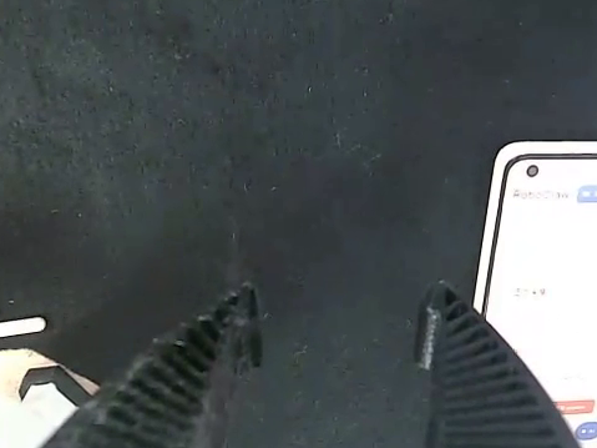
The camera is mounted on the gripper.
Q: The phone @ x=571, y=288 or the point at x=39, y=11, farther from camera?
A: phone @ x=571, y=288
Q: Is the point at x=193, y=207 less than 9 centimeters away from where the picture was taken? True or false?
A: false
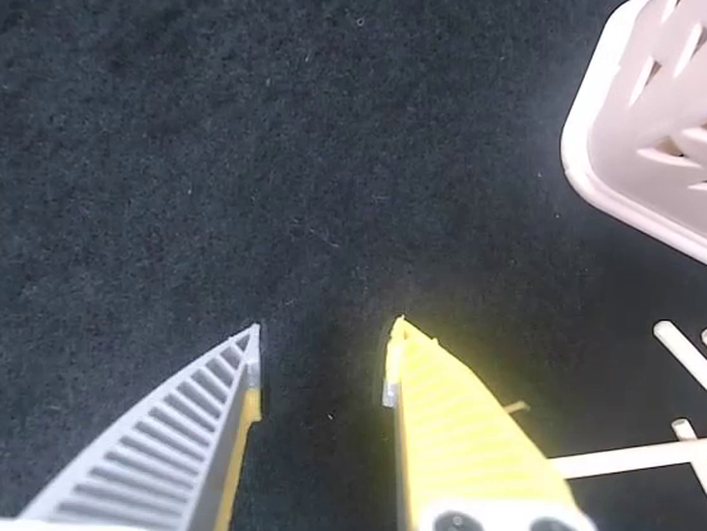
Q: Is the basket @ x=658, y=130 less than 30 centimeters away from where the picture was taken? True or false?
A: true
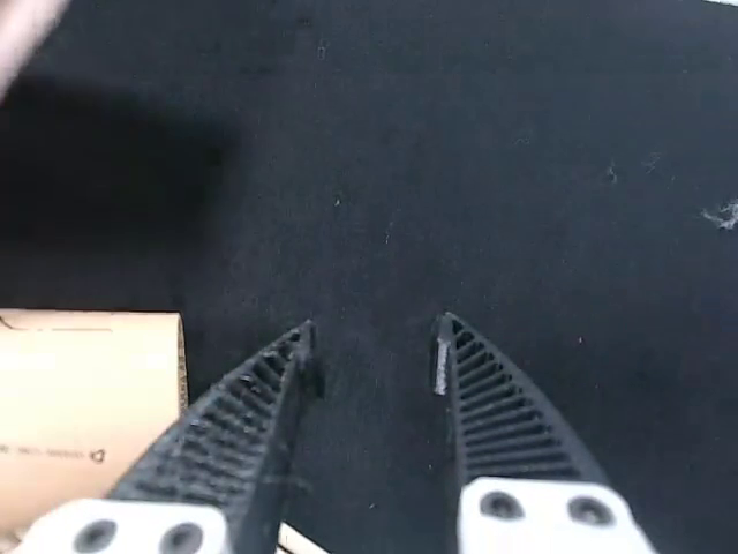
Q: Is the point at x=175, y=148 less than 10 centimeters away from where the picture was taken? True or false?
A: false
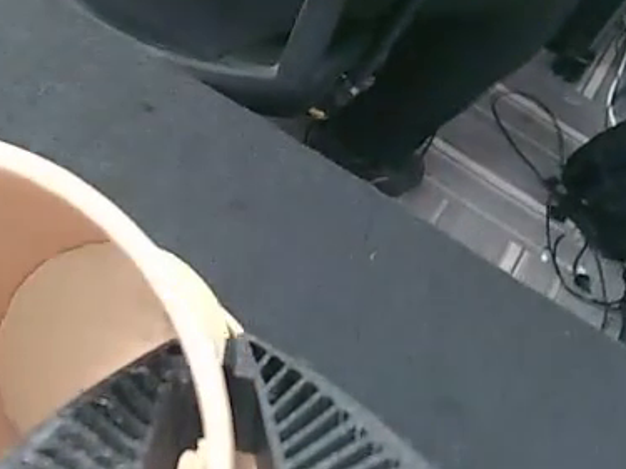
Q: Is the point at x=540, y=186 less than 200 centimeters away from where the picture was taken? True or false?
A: true
